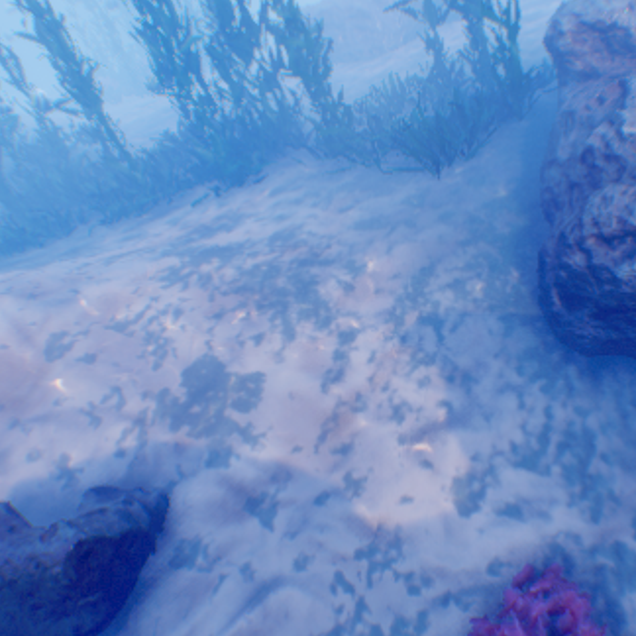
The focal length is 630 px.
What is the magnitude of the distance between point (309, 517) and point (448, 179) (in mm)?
6048

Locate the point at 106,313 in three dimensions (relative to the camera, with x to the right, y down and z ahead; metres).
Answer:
(-2.86, -0.05, 9.15)

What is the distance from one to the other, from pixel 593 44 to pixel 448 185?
3.02 meters

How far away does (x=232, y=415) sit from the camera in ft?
25.6

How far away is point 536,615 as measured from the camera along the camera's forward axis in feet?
17.7

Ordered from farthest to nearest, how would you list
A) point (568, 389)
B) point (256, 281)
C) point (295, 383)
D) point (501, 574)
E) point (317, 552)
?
point (256, 281)
point (295, 383)
point (568, 389)
point (317, 552)
point (501, 574)

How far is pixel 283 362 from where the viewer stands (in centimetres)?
810

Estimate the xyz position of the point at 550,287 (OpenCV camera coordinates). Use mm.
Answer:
(2911, -374, 7520)

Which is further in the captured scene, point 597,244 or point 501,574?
point 597,244

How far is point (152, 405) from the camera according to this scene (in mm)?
8178

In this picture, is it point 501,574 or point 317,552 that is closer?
point 501,574

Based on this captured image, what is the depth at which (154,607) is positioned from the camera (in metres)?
6.54

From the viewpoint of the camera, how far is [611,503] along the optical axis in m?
6.21

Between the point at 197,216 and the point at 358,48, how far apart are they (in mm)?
11408

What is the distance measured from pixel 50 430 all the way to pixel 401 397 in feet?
14.2

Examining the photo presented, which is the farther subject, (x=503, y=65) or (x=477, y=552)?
(x=503, y=65)

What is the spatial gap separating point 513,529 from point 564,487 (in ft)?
2.44

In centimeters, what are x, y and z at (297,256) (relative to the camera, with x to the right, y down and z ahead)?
(-26, -91, 954)

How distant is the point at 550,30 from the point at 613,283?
5.23 m

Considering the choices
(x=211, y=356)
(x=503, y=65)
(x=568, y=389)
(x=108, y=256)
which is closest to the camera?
(x=568, y=389)

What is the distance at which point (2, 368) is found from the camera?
28.5 feet

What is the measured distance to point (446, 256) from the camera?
8.73 metres

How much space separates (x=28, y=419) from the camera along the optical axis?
8261 mm
